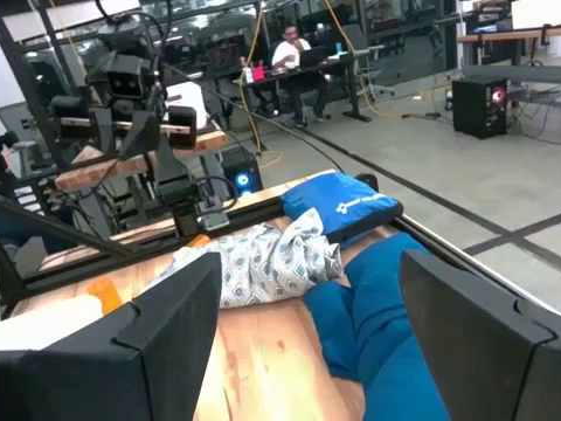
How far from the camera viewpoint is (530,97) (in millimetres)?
3066

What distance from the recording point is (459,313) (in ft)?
0.25

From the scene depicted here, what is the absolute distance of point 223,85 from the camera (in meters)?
4.60

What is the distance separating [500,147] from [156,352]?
11.515 feet

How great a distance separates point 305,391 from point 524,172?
273.1 cm

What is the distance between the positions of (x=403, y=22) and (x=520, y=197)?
347.4 cm

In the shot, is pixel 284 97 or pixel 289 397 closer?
pixel 289 397

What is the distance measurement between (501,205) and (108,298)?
2.33 metres

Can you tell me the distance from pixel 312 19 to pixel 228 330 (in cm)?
470.8

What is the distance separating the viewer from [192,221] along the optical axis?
0.81 m

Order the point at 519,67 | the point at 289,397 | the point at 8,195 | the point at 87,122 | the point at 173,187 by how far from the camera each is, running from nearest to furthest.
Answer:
the point at 289,397
the point at 87,122
the point at 173,187
the point at 8,195
the point at 519,67

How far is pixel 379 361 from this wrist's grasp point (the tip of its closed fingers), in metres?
0.31

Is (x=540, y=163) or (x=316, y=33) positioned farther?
(x=316, y=33)

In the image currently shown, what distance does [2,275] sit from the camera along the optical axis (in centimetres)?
72.3

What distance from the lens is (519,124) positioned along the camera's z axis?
10.435 ft

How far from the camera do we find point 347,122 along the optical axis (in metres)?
4.83

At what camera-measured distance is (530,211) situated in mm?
2147

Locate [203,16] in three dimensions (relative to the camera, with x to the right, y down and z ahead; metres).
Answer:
(-0.878, -2.221, 4.332)

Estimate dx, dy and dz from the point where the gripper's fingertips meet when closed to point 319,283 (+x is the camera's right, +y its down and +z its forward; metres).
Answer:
(0.044, 0.085, 0.424)

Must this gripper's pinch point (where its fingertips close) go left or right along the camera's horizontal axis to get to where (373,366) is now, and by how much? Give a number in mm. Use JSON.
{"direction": "right", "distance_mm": 82}

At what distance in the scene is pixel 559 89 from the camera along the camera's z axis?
2963 mm

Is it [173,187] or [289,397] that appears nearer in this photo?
[289,397]

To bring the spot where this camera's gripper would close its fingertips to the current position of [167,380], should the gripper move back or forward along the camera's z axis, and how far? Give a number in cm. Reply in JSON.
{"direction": "back", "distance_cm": 4.0}

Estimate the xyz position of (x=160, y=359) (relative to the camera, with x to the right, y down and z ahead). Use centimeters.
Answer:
(-2.1, 2.6, 6.6)

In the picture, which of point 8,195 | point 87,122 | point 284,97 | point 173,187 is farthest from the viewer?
point 284,97

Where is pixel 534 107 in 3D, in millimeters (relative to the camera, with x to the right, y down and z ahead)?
(2196, -892, 3220)

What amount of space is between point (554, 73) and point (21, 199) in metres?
3.46
